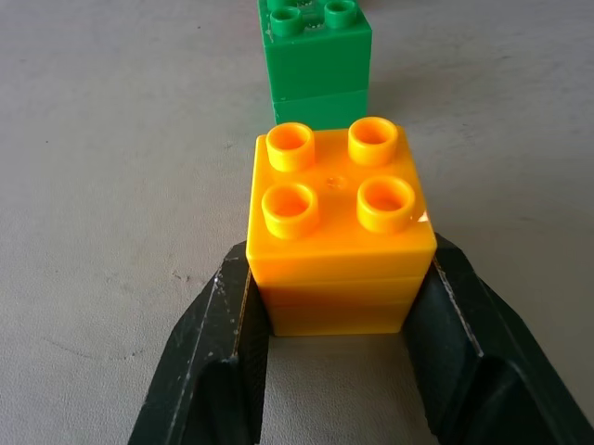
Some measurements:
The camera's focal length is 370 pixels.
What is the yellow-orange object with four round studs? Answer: A toy building block
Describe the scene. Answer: Two black gripper fingers are on either side of a yellow-orange toy block with four hollow studs on top. Behind it is a green studded block, partly cut off by the top of the photo. Both rest on a plain grey surface with a few scuffs and specks.
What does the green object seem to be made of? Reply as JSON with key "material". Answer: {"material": "plastic"}
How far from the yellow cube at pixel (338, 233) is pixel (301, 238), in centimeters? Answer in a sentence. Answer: The distance from pixel (301, 238) to the yellow cube at pixel (338, 233) is 0.7 centimeters.
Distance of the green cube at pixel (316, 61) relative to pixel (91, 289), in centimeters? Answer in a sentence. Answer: From pixel (91, 289) to the green cube at pixel (316, 61) it is 9.4 centimeters.
